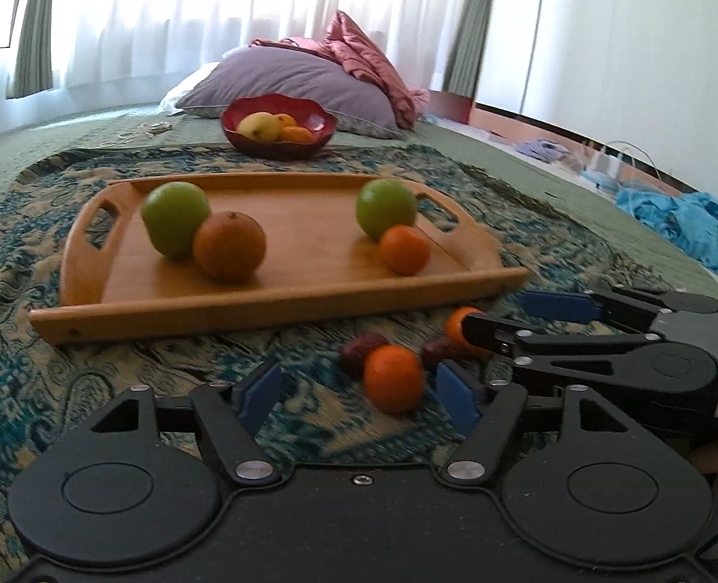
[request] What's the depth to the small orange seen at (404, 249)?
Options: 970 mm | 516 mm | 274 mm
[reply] 274 mm
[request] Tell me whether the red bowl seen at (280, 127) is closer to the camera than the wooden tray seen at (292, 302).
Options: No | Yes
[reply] No
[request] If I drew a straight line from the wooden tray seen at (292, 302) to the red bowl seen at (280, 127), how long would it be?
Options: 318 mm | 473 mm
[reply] 473 mm
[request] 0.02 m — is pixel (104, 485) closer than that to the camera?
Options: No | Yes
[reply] No
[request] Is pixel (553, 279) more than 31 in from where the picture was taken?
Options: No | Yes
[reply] No
